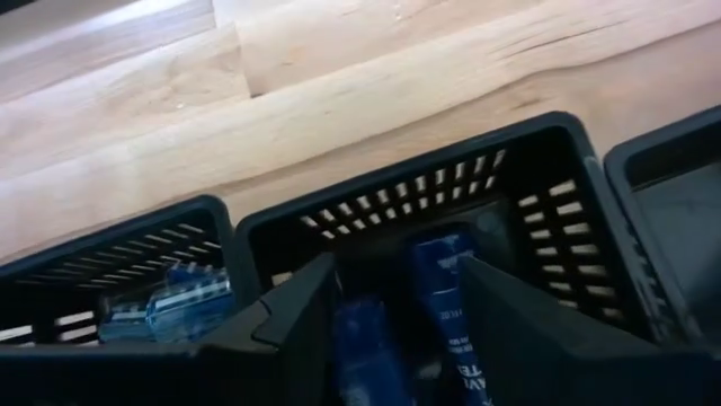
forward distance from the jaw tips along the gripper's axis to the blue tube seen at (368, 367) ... 0.7 centimetres
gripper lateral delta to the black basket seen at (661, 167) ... 10.2 centimetres right
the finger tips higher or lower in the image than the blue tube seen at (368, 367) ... higher
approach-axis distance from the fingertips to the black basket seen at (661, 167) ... 3.6 centimetres
